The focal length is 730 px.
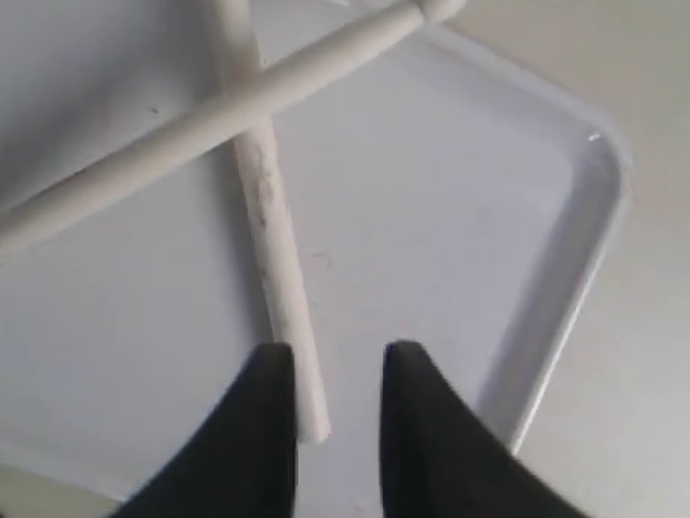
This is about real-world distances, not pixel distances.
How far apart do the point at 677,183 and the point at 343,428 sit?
165 mm

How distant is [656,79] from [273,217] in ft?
0.53

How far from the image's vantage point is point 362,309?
0.894 feet

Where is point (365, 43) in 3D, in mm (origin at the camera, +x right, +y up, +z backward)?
(7, 68, -228)

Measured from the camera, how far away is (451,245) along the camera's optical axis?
0.28 metres

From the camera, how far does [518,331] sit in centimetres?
29.0

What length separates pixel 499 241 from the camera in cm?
28.0

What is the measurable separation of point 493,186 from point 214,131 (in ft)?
0.36

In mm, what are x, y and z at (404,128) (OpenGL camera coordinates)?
(21, 47, -261)

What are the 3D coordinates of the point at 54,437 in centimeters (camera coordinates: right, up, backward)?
(-9.8, -6.0, -25.4)

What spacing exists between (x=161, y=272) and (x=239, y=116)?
0.06 metres

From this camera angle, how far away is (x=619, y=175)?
0.919 ft

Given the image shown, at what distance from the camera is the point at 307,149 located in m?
0.25

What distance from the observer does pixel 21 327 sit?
0.24 m

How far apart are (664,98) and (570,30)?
4.9 centimetres

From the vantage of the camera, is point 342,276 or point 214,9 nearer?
point 214,9

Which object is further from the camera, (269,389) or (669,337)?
(669,337)

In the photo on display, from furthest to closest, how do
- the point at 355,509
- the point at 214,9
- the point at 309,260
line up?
the point at 355,509, the point at 309,260, the point at 214,9

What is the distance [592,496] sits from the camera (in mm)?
316

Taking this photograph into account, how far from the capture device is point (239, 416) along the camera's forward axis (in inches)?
3.66

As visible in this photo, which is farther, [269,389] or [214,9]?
[214,9]

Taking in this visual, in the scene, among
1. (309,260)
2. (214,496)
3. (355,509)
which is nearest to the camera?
(214,496)

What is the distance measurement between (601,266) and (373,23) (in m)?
0.14
